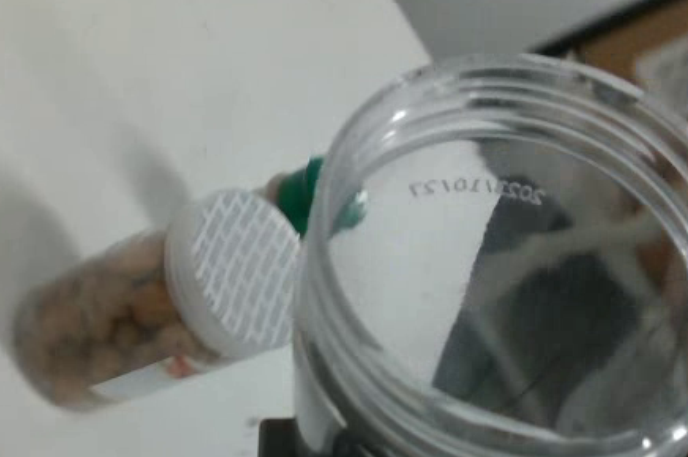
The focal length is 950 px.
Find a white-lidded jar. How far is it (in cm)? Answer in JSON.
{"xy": [185, 300], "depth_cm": 34.7}
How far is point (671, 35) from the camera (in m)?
1.171
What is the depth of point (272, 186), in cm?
45.6
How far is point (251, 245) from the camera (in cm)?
36.6
